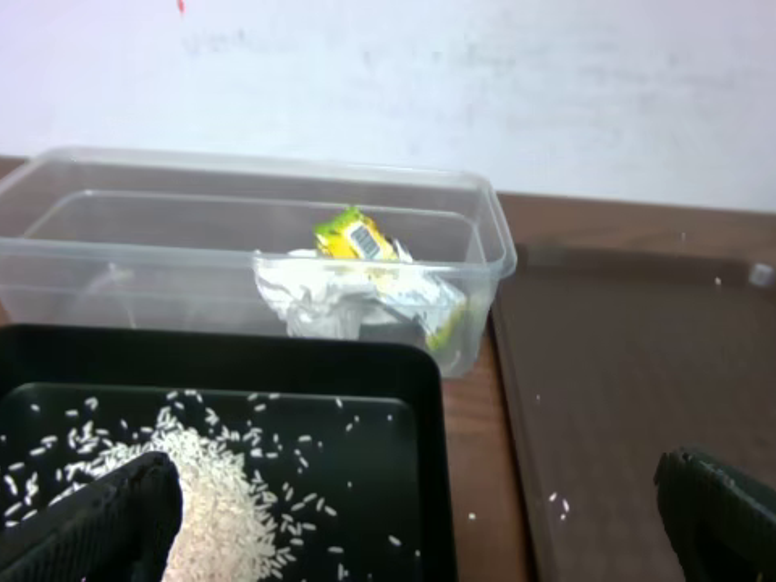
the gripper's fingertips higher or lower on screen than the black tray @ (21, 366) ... lower
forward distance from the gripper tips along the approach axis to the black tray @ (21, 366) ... 19.3 cm
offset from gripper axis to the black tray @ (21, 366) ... left by 24.0 cm, down by 10.8 cm
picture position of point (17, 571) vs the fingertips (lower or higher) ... lower
